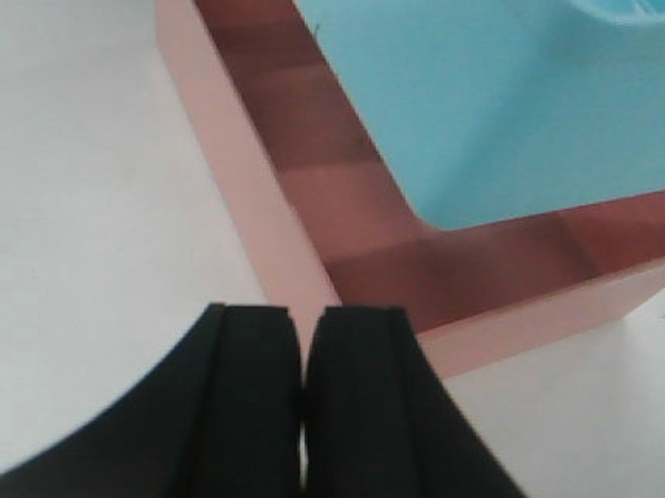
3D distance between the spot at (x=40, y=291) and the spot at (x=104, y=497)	34 centimetres
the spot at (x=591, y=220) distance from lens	47 centimetres
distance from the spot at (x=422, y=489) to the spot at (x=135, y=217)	37 centimetres
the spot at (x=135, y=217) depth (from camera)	42 centimetres
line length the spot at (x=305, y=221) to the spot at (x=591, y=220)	17 centimetres
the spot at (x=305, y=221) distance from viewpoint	45 centimetres
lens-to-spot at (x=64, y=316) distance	38 centimetres
